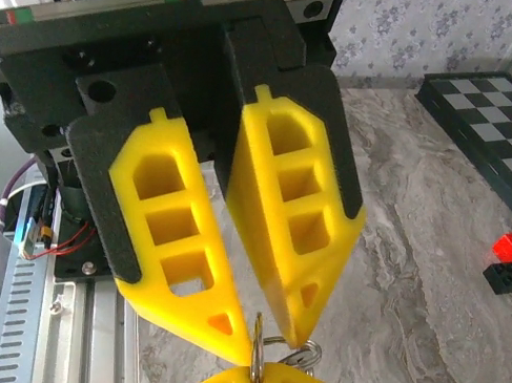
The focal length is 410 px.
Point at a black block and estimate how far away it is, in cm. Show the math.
Pixel: (506, 278)
Opposite edges: (504, 262), (507, 292)
Size in pixels = √((507 − 504)² + (292 − 262)²) = 30 px
Real size ≈ 3.5 cm
Distance = focal length × real size ÷ size in pixels = 410 × 3.5 ÷ 30 = 47.8 cm
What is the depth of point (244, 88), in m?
0.099
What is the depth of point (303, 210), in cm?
10.2
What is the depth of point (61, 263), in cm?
42.3
